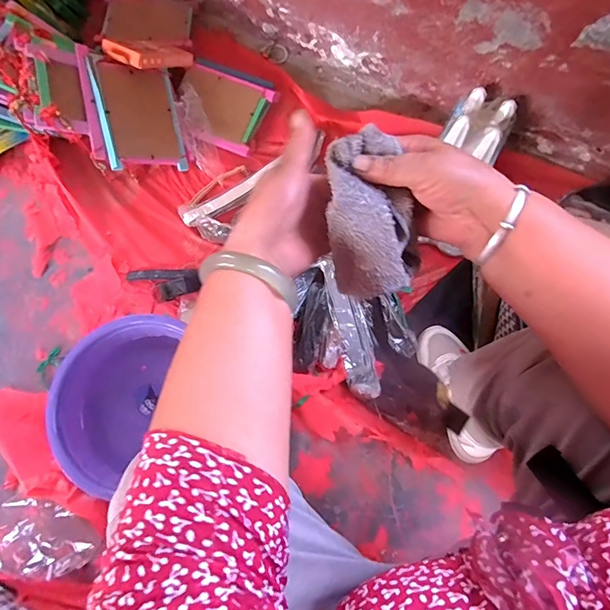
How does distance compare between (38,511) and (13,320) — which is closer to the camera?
(38,511)

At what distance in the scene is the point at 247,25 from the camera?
1.00 metres

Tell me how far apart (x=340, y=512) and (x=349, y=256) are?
58.2 cm

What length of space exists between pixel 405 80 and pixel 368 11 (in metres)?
0.16

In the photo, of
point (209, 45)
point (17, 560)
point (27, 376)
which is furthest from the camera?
point (209, 45)

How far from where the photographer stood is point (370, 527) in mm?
732

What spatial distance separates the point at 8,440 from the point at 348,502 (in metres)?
0.62

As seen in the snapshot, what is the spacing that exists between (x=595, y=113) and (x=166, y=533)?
37.07 inches

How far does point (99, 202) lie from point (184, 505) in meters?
0.84

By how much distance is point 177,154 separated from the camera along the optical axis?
2.903ft

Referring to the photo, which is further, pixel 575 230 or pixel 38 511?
pixel 38 511

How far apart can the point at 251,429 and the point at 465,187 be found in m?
0.22

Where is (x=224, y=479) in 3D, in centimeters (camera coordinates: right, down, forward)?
(-4.5, 9.8, 23.3)

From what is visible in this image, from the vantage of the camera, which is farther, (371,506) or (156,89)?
(156,89)

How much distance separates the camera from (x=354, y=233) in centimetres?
30.5

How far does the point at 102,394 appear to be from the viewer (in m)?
0.73

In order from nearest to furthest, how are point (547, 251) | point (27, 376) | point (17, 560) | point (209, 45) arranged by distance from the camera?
1. point (547, 251)
2. point (17, 560)
3. point (27, 376)
4. point (209, 45)

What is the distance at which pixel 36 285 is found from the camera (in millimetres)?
842

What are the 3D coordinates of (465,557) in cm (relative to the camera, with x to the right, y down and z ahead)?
(10.5, 16.5, 27.0)

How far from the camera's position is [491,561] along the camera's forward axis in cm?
25.1

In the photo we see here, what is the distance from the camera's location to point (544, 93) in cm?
76.7

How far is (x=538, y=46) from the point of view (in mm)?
697

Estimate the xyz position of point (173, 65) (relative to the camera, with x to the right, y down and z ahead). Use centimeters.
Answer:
(-28.7, -52.4, 90.4)
